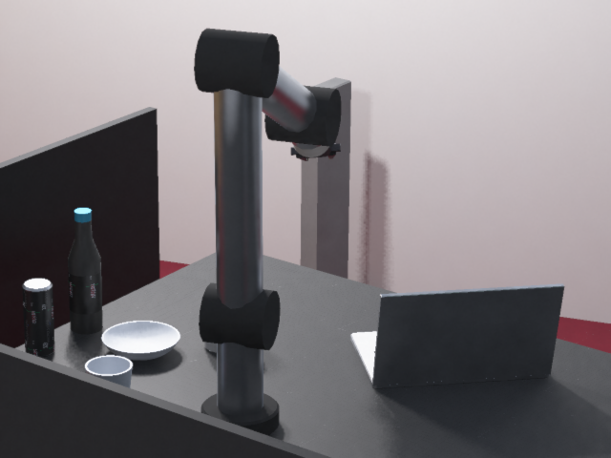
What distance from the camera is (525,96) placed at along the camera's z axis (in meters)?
5.680

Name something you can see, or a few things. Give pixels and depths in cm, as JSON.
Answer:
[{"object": "bottle", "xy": [84, 278], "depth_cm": 368.7}, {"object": "laptop", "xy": [462, 336], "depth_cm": 348.3}]

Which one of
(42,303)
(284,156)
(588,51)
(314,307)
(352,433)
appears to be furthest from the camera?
(284,156)

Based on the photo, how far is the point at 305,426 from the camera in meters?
3.388

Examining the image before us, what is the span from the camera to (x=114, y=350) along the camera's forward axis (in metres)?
3.597

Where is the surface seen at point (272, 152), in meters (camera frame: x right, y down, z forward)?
(-0.097, -0.226, 5.996)

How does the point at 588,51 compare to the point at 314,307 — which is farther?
the point at 588,51

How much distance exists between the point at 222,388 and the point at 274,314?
0.495 ft

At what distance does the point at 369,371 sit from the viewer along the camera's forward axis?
11.687 feet

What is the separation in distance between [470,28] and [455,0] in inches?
3.42

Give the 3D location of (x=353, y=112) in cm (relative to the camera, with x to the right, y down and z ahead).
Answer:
(13.9, -33.7, 586.7)

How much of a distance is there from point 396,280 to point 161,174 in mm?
783

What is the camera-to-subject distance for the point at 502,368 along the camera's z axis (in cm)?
354.2

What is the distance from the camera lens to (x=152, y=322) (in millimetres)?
3705

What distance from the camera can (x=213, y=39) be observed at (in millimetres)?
3127

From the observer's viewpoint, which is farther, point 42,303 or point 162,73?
point 162,73

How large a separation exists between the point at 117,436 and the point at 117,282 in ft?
4.796

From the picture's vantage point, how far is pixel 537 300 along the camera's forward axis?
3.461 metres
